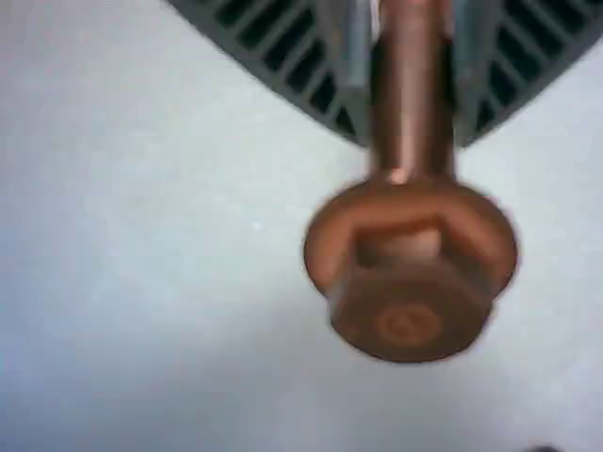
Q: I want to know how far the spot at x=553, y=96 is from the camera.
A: 131 millimeters.
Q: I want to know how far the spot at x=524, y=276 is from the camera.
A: 162 millimeters.
